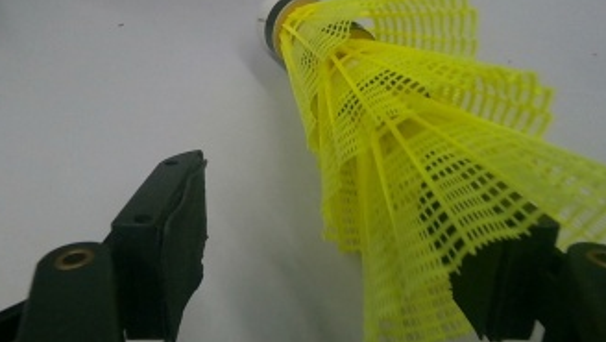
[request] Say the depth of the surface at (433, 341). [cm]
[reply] Roughly 11.3 cm from the viewpoint.
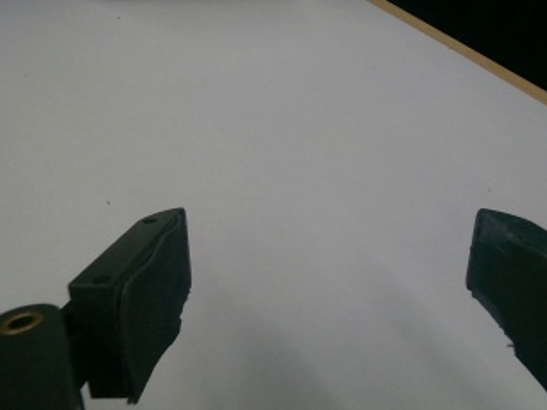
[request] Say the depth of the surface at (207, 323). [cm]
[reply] Roughly 13.8 cm from the viewpoint.
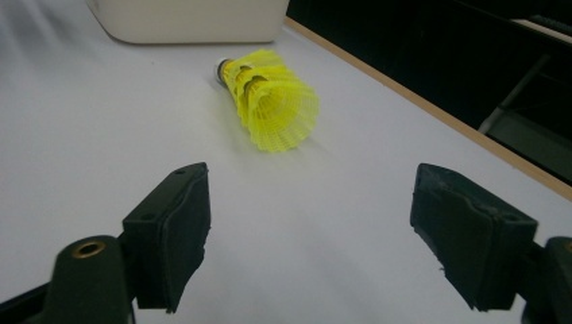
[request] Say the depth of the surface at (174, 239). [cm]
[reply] Roughly 7.0 cm from the viewpoint.
